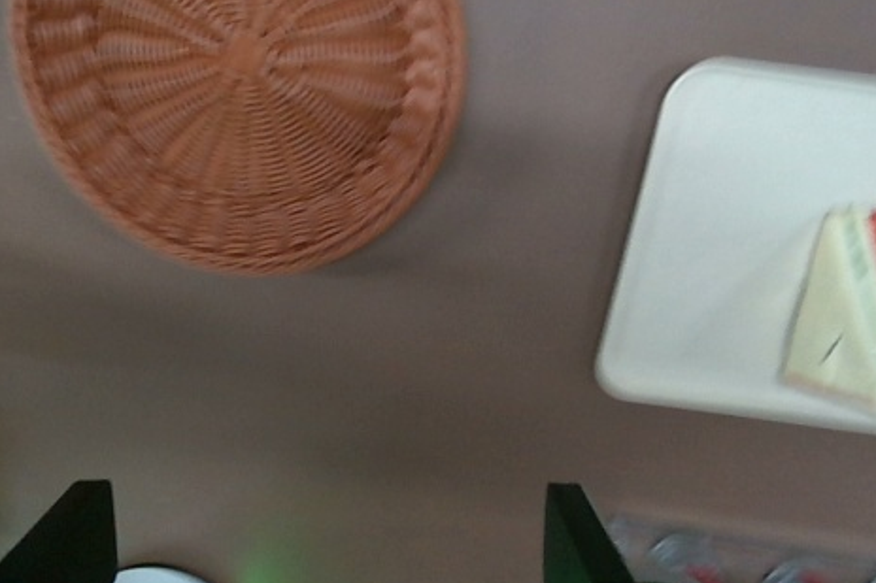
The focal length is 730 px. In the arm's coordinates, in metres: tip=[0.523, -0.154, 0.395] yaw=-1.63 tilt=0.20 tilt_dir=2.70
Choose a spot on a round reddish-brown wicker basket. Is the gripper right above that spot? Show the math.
Round reddish-brown wicker basket: at (240, 31)
Spot straight below the gripper: (406, 158)
Error right in the picture ≈ -0.114 m
Error up in the picture ≈ 0.081 m
Picture right, in the arm's axes = (cos(yaw), sin(yaw)) = (cos(-1.63), sin(-1.63)) = (-0.059, -0.998)
Picture up, in the arm's axes = (-sin(yaw), cos(yaw)) = (0.998, -0.059)
Move = error right * picture right + error up * picture up = -0.114 * (-0.059, -0.998) + 0.081 * (0.998, -0.059) = (0.088, 0.109) m
Goal = tip + move = (0.523, -0.154) + (0.088, 0.109) = (0.611, -0.045) m
Distance to move = sqrt(0.088^2 + 0.109^2) = 0.140 m
Lined up (within 0.02 m)? 0.140 >= 0.02, so no
